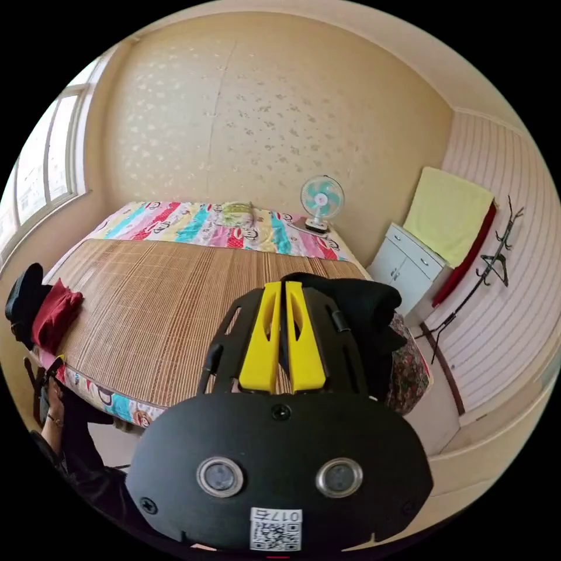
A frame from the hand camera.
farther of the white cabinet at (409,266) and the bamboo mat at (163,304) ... The white cabinet
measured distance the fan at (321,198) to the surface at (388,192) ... 0.96 m
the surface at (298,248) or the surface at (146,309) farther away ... The surface at (298,248)
